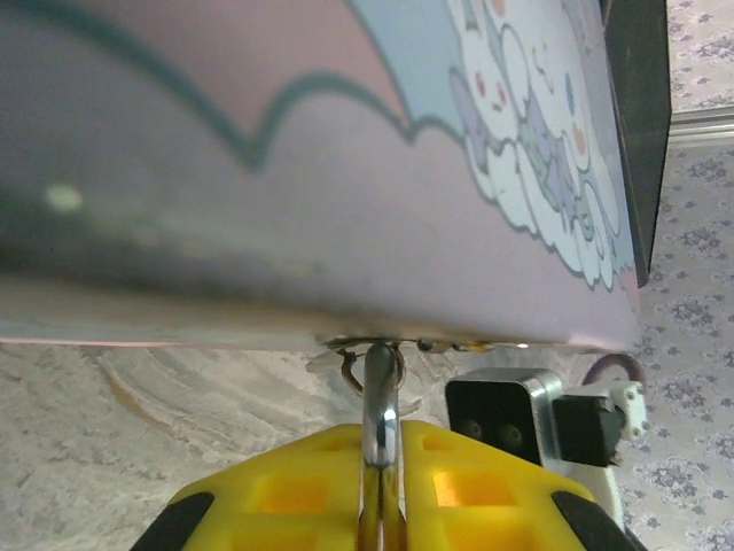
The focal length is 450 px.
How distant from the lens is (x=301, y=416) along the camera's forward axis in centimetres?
16.1

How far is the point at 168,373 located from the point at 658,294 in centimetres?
73.2

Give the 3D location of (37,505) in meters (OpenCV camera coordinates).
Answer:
(-0.074, 0.051, 0.098)

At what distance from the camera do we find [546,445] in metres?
0.16

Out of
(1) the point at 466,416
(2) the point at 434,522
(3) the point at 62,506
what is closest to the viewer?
(2) the point at 434,522

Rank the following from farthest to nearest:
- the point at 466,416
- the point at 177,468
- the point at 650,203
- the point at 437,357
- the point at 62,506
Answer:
the point at 650,203, the point at 437,357, the point at 466,416, the point at 177,468, the point at 62,506

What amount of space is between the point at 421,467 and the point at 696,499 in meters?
0.69

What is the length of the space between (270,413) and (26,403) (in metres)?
0.07

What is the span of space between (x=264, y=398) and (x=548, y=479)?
0.338 ft

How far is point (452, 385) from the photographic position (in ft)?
0.60

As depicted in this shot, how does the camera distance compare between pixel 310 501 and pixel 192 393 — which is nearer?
pixel 310 501

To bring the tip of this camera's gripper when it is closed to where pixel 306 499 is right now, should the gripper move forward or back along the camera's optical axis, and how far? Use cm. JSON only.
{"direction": "back", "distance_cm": 3.0}

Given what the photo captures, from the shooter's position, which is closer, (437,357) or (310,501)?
(310,501)

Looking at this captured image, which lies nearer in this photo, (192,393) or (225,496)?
(225,496)

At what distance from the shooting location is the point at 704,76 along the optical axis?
25.08 inches

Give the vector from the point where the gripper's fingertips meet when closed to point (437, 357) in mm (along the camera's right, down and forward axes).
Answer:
(33, 8, 146)

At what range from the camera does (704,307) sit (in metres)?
0.63

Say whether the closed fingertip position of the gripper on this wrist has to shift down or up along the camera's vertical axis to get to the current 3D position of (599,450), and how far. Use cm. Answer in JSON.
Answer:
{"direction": "down", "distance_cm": 2.4}

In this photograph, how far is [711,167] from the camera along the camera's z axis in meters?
0.69

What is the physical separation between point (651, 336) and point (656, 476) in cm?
19.1

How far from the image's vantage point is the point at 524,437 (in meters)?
0.16

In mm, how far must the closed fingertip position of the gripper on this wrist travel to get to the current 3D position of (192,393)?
62

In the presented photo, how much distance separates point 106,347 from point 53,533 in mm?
43

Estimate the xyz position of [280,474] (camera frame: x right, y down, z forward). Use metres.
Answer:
(-0.014, 0.030, 0.069)

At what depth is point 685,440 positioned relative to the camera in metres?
0.59

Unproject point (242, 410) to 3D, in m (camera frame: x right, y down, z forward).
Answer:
(-0.041, 0.042, 0.141)

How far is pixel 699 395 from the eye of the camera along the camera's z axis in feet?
1.97
